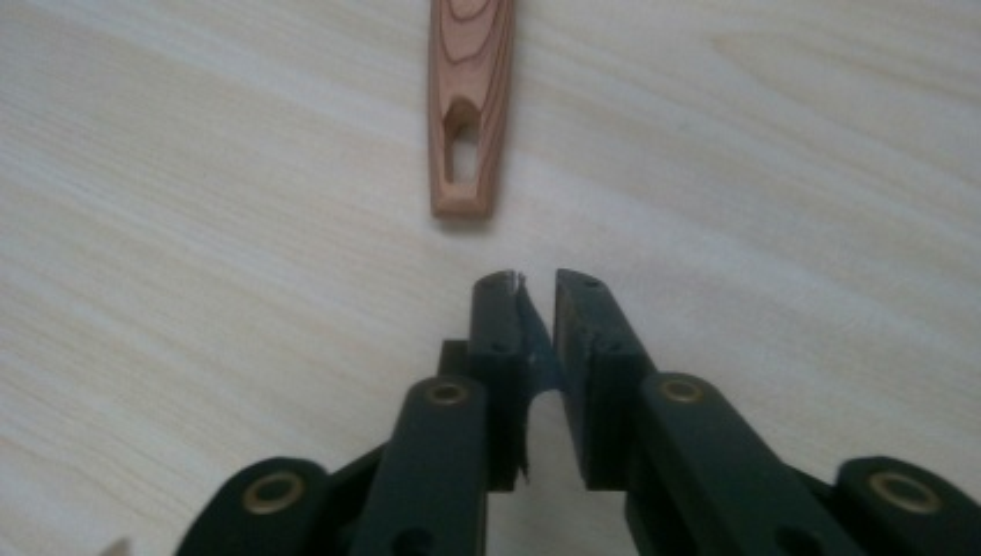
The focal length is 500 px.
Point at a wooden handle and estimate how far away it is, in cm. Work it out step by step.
Position in the image: (470, 31)
Edge pixels: (428, 107), (504, 110)
Span in the image = √((504 − 428)² + (110 − 107)²) = 76 px
True span ≈ 2.1 cm
Distance = focal length × true span ÷ span in the image = 500 × 2.1 ÷ 76 = 13.8 cm
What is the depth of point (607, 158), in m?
0.143
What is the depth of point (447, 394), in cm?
7.1
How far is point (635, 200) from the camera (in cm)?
14.0
